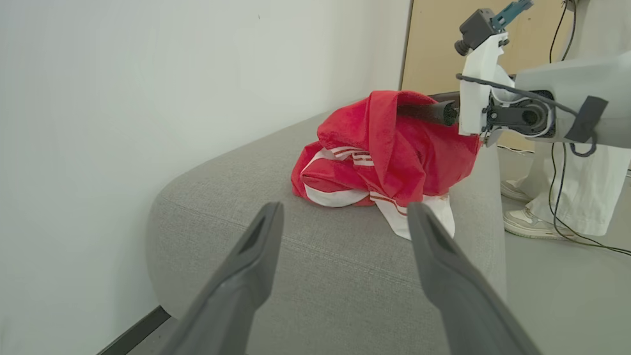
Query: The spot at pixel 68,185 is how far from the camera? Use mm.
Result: 448
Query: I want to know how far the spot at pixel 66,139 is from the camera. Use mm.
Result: 431
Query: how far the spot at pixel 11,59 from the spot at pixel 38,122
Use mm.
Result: 75
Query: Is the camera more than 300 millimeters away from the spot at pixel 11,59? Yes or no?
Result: Yes
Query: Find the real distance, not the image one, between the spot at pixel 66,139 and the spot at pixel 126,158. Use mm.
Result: 86
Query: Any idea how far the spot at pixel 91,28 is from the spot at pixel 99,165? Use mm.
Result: 184
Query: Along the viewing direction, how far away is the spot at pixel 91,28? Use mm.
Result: 412
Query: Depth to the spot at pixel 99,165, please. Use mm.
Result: 475
